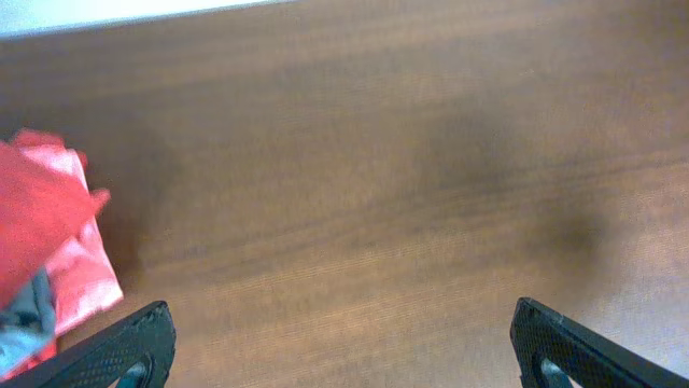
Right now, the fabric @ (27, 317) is 30 cm from the gripper tips.
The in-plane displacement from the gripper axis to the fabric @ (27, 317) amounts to 24 cm to the left and 13 cm down.
